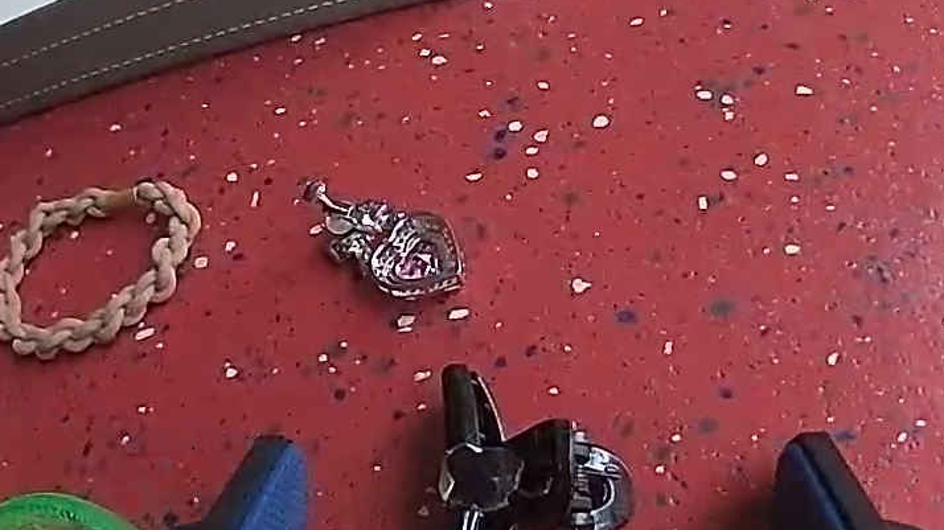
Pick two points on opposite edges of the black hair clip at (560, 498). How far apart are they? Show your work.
Actual size ≈ 3.0 cm
Edge pixels: (442, 497), (632, 499)
Apparent size = √((632 - 442)² + (499 - 497)²) = 190 px
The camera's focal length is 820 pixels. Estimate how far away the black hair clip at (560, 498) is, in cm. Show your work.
Depth = focal length × actual size / apparent size = 820 × 3.0 / 190 = 12.9 cm
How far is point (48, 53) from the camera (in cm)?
19.6
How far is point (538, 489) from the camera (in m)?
0.121
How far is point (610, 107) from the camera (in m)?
0.173
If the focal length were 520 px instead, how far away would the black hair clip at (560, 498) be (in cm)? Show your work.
Depth = focal length × actual size / apparent size = 520 × 3.0 / 190 = 8.2 cm
